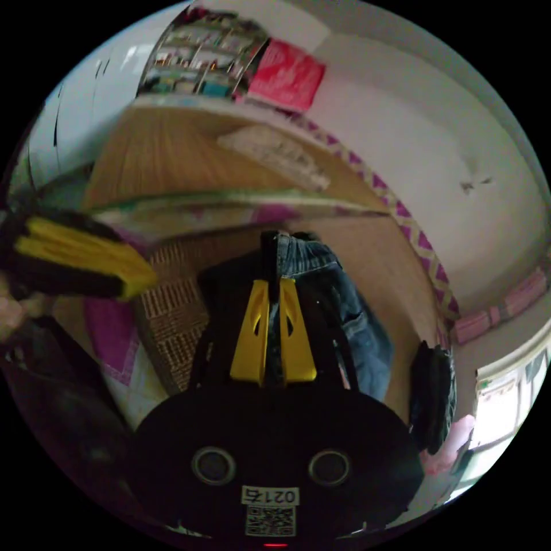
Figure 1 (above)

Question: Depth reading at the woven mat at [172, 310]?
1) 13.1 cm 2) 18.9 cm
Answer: 2)

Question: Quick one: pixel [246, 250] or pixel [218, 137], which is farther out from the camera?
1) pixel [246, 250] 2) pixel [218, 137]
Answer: 2)

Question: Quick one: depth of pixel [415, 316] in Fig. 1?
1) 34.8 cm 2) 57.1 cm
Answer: 2)

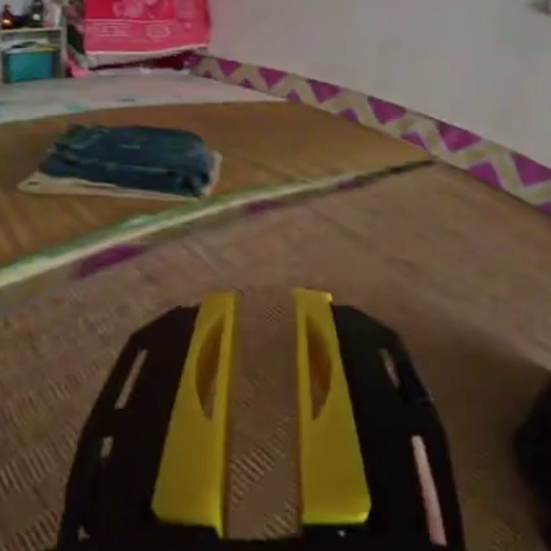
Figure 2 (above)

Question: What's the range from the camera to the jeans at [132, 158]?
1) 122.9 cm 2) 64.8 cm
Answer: 2)

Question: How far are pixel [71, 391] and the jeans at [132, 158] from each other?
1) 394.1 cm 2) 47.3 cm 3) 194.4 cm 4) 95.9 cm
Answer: 2)

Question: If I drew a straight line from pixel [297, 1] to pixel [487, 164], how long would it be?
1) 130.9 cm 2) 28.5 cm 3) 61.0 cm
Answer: 1)

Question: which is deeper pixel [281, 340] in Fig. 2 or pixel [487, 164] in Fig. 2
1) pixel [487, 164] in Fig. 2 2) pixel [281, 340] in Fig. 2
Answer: 1)

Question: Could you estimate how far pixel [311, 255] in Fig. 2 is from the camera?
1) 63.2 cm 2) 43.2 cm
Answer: 1)

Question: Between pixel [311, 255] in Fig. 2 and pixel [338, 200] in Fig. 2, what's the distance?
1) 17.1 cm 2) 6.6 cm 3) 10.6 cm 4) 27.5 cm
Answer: 4)

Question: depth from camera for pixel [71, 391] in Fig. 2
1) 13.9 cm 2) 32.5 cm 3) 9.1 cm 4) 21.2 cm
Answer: 2)

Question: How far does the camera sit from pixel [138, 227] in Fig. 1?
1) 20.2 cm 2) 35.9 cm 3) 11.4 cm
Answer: 1)

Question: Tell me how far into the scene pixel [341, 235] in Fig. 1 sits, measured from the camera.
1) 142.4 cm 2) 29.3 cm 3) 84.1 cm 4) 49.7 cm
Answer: 4)

